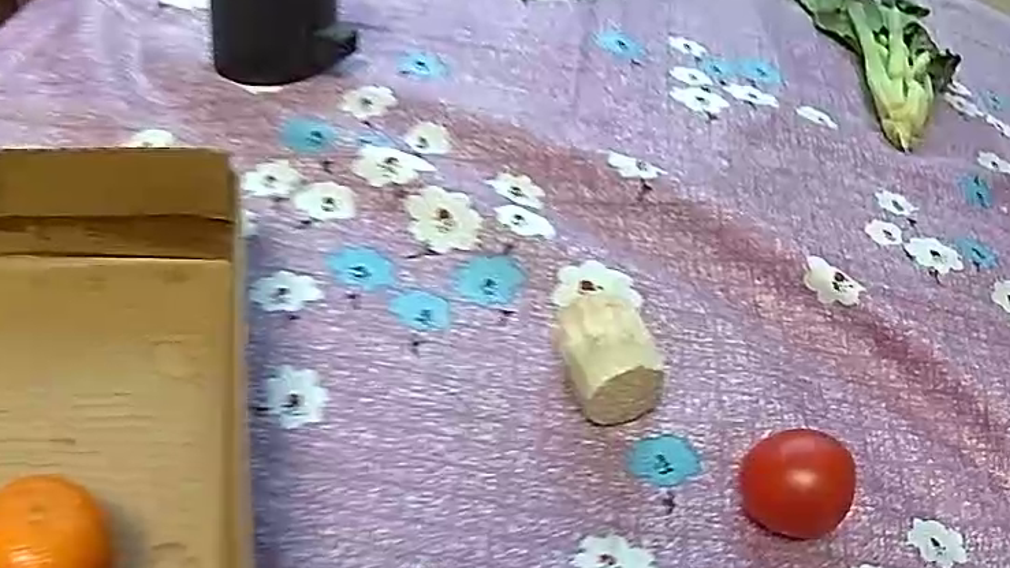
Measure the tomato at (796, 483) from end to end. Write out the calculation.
Actual size ≈ 2.9 cm
Edge pixels: (796, 429), (796, 538)
Size in the image = 538 − 429 = 109 px
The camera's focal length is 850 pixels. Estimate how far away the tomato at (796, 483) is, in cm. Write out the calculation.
Depth = focal length × actual size / size in the image = 850 × 2.9 / 109 = 22.6 cm
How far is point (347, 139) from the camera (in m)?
0.29
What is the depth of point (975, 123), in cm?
43.0
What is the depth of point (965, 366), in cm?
28.7
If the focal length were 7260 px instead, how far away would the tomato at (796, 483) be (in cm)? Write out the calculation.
Depth = focal length × actual size / size in the image = 7260 × 2.9 / 109 = 193.2 cm
